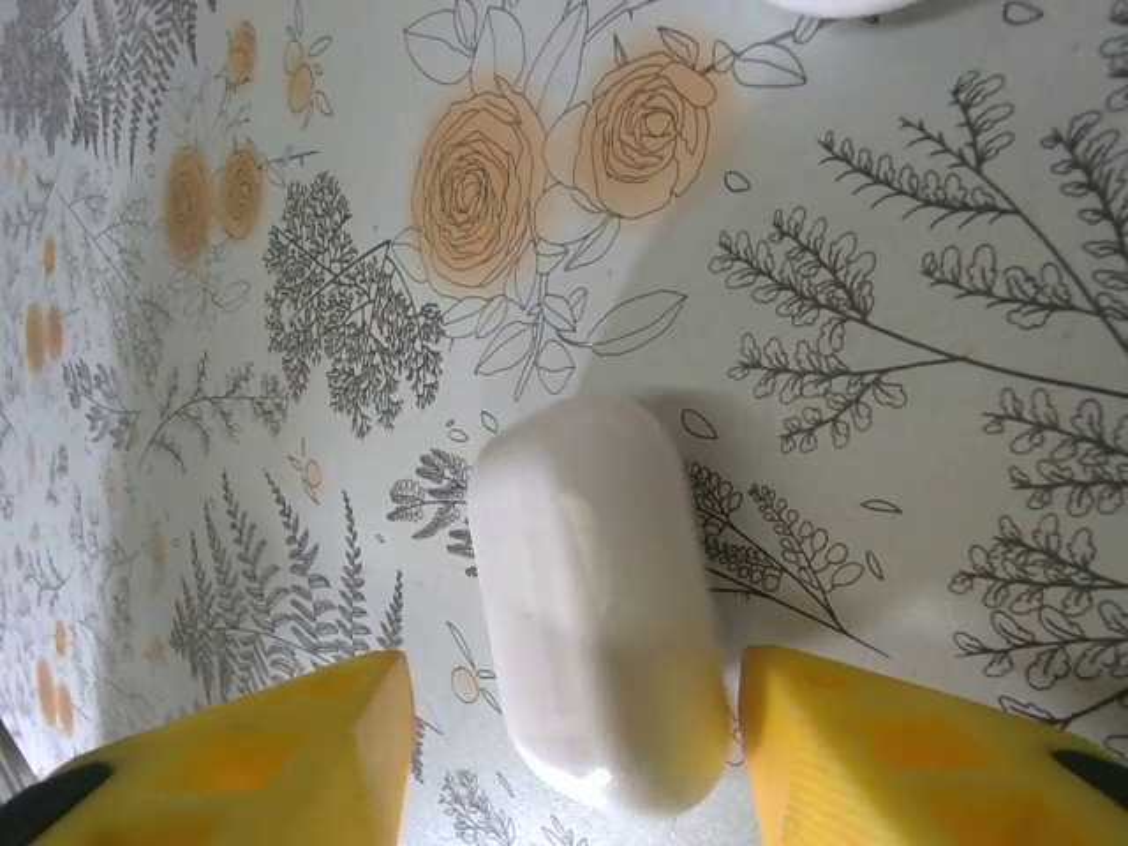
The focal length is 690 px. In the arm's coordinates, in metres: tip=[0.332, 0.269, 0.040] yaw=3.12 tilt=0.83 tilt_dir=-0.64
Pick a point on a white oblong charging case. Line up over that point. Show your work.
White oblong charging case: pixel (596, 591)
Spot straight below the gripper: (577, 684)
Offset right in the picture ≈ 0.005 m
Offset up in the picture ≈ 0.013 m
Picture right, in the arm's axes = (cos(yaw), sin(yaw)) = (cos(3.12), sin(3.12)) = (-1.000, 0.022)
Picture up, in the arm's axes = (-sin(yaw), cos(yaw)) = (-0.022, -1.000)
Move = offset right × picture right + offset up × picture up = 0.005 × (-1.000, 0.022) + 0.013 × (-0.022, -1.000) = (-0.005, -0.013) m
Goal = tip + move = (0.332, 0.269) + (-0.005, -0.013) = (0.327, 0.256) m
Distance to move = √((-0.005)² + (-0.013)²) = 0.014 m
Lined up before the move (within 0.02 m)? 0.014 < 0.02, so yes
